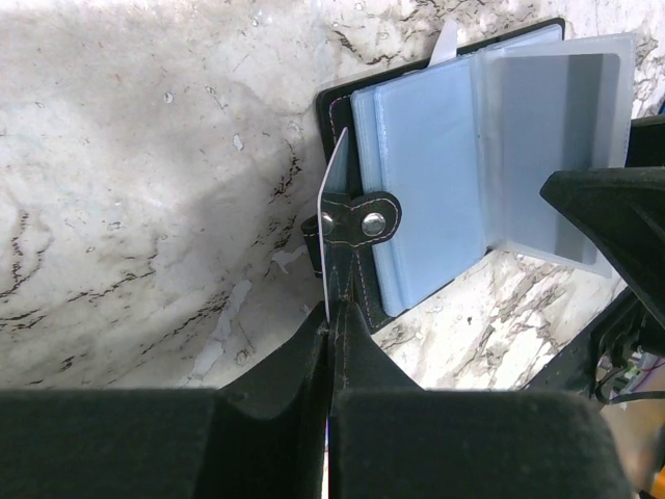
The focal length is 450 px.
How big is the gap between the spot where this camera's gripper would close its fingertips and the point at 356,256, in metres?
0.033

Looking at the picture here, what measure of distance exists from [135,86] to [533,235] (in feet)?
0.548

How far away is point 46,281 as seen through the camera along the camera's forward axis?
0.393 ft

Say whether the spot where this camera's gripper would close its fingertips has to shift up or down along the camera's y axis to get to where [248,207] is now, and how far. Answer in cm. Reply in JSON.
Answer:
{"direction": "up", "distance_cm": 3.4}

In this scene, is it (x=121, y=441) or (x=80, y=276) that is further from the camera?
(x=80, y=276)

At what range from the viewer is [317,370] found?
0.297 ft

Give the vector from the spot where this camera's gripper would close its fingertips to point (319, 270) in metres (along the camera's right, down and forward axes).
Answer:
(-0.005, -0.012, 0.022)

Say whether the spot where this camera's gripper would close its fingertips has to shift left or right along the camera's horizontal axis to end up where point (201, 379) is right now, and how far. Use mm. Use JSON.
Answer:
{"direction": "left", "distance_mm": 45}

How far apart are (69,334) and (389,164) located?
0.379 ft

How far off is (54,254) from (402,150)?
0.384ft

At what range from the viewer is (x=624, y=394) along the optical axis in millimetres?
449

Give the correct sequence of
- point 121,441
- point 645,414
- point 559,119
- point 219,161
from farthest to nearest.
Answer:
point 645,414, point 559,119, point 219,161, point 121,441

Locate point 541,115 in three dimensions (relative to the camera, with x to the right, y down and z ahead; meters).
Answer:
(0.084, -0.054, 0.177)

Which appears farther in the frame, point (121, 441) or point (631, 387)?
point (631, 387)

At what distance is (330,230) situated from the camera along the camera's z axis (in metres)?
0.162

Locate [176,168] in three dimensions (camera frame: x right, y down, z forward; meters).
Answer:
(-0.045, -0.023, 0.132)

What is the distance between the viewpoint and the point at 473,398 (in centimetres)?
3.3

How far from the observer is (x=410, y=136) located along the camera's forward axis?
170 millimetres

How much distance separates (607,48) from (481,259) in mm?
103

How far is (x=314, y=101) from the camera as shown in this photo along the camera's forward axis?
0.505 ft

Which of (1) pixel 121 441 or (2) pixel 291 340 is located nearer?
(1) pixel 121 441

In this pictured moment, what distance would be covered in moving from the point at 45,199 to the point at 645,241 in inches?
7.36

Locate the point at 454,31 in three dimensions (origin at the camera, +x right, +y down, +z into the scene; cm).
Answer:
(5.0, -9.0, 18.3)

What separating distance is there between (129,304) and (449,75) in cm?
14.1

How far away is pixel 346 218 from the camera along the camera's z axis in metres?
0.166

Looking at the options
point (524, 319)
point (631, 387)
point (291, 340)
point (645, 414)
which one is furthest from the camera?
point (645, 414)

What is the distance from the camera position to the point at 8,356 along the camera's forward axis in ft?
0.391
